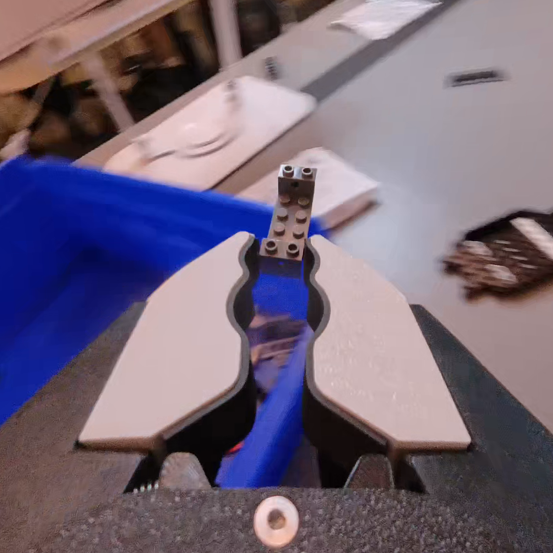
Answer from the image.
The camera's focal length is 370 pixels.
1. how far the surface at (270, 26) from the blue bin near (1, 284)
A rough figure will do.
54 cm
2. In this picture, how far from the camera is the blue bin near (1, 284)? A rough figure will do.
32 cm
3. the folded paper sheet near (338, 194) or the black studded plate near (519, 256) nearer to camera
the black studded plate
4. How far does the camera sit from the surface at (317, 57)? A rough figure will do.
49 cm
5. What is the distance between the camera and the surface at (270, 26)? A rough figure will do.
59 cm
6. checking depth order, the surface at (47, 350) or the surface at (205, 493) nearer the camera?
the surface at (205, 493)
